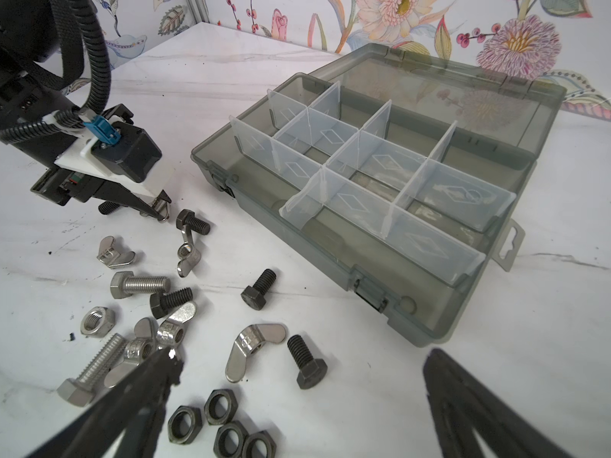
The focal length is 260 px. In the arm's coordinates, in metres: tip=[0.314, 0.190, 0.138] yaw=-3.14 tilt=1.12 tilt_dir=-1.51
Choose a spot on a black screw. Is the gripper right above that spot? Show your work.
Black screw: pixel (312, 368)
Going straight down, the gripper lands at: (312, 394)
Gap right in the picture ≈ 0.002 m
Gap up in the picture ≈ 0.014 m
Picture right, in the arm's axes = (cos(yaw), sin(yaw)) = (cos(-3.14), sin(-3.14)) = (-1.000, -0.002)
Picture up, in the arm's axes = (-sin(yaw), cos(yaw)) = (0.002, -1.000)
Move = gap right * picture right + gap up * picture up = 0.002 * (-1.000, -0.002) + 0.014 * (0.002, -1.000) = (-0.002, -0.014) m
Target = tip + move = (0.314, 0.190) + (-0.002, -0.014) = (0.312, 0.176) m
Length of the move = sqrt((-0.002)^2 + (-0.014)^2) = 0.014 m
Lined up (within 0.02 m)? 0.014 < 0.02, so yes
